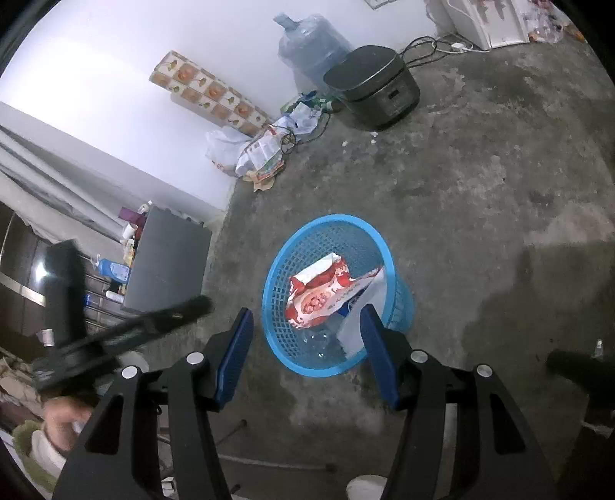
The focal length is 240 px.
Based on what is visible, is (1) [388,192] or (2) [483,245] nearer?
(2) [483,245]

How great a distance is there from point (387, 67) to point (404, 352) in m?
0.675

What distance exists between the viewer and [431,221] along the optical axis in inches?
17.90

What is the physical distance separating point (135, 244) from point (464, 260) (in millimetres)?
1313

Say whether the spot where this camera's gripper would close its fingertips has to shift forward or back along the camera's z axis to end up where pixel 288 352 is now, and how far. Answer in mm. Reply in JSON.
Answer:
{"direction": "forward", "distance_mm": 231}

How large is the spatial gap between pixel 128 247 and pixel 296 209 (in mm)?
900

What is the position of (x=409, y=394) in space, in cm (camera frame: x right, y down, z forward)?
(3.4, 4.6, 6.2)

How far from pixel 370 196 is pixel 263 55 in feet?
3.043

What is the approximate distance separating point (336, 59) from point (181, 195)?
101.3 cm

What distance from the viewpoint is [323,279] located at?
0.424 meters

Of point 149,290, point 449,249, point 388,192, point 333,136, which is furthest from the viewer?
point 149,290

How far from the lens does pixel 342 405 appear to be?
0.452m

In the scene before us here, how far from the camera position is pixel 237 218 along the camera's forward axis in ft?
3.652

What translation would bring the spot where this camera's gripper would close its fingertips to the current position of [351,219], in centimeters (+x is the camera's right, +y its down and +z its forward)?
(6.3, -8.8, 20.1)

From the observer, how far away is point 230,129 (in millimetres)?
1161

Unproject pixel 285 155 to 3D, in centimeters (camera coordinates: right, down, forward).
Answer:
(-9.4, -44.1, 97.0)

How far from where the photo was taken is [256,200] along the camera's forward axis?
1029mm

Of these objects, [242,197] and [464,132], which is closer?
[464,132]

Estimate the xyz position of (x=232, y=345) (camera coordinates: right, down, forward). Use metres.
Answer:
(-0.031, 0.038, 0.089)

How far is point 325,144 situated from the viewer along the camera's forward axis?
0.818m

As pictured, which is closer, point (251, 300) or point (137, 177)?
point (251, 300)

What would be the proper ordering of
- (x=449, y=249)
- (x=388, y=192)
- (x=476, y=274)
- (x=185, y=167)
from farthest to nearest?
(x=185, y=167) > (x=388, y=192) > (x=449, y=249) > (x=476, y=274)

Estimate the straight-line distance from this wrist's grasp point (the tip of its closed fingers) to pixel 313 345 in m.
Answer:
0.291

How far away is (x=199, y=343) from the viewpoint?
39.59 inches

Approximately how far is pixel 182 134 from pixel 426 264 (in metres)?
1.357

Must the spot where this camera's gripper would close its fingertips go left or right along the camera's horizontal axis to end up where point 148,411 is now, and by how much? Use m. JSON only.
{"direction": "left", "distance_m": 0.058}

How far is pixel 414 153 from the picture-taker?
53.5 centimetres
